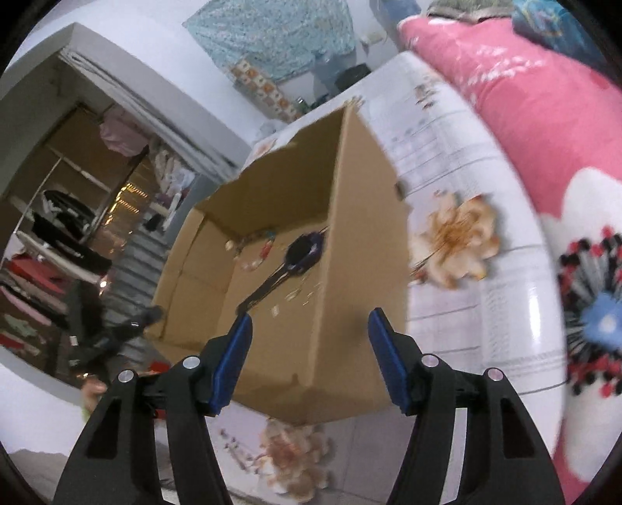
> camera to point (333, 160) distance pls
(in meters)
Roughly 0.223 meters from the viewpoint.
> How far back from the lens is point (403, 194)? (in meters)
Maybe 0.223 meters.
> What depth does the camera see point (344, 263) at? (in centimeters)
Approximately 11.2 centimeters.
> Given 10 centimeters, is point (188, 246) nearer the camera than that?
No.
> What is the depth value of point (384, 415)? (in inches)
Maybe 5.8 inches.
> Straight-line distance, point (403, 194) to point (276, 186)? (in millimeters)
The distance is about 146 millimeters.
